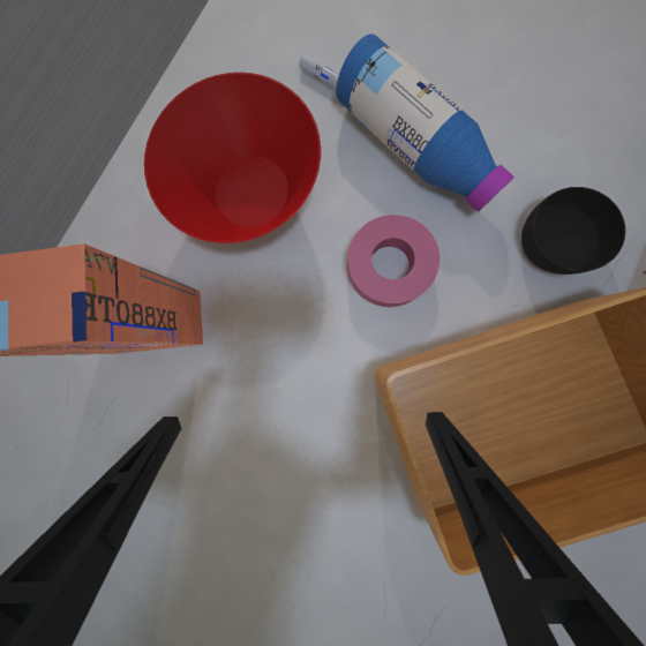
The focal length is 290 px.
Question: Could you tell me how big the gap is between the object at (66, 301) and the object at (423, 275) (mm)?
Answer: 125mm.

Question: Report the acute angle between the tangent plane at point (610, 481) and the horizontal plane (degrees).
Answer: 90°.

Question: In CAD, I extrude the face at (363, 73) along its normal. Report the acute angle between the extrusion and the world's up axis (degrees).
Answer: 33°.

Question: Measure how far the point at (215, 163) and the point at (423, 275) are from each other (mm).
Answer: 192mm.

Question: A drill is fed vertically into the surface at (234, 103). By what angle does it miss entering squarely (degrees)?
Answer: 57°.

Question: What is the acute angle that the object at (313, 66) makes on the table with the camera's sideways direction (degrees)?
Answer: 36°.

